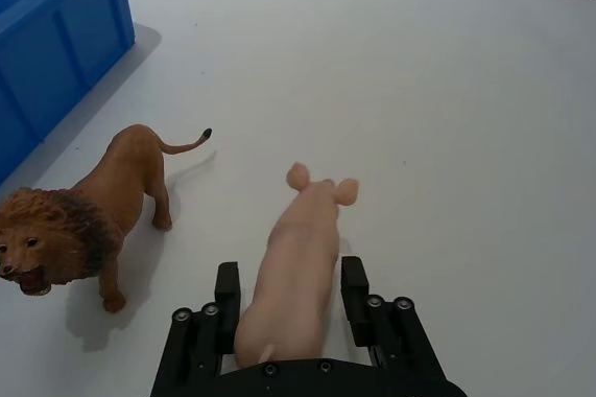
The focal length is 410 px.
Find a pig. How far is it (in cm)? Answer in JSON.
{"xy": [302, 243], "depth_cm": 15.8}
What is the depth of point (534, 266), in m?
0.203
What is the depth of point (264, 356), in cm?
12.9
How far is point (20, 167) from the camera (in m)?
0.212
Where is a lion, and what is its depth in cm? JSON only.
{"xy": [94, 212], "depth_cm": 13.8}
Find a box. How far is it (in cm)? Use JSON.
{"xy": [42, 23], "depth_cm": 19.6}
